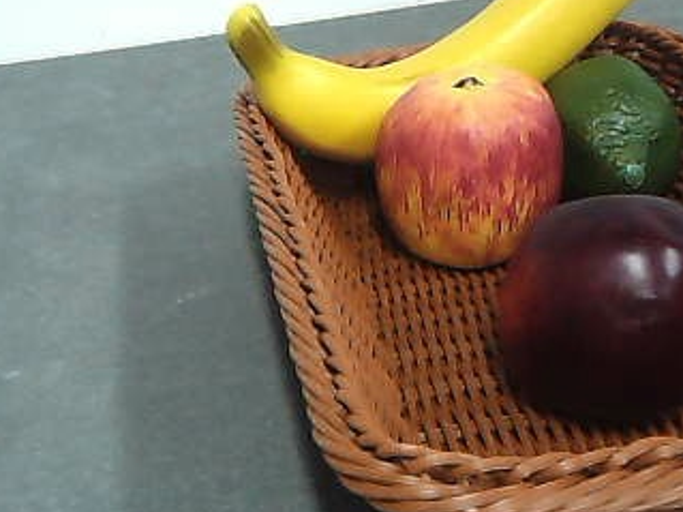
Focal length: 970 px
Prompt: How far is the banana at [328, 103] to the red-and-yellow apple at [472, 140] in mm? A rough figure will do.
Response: Around 70mm

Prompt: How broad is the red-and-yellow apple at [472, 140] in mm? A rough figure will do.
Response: Around 67mm

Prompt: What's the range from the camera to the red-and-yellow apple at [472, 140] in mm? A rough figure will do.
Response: Around 340mm

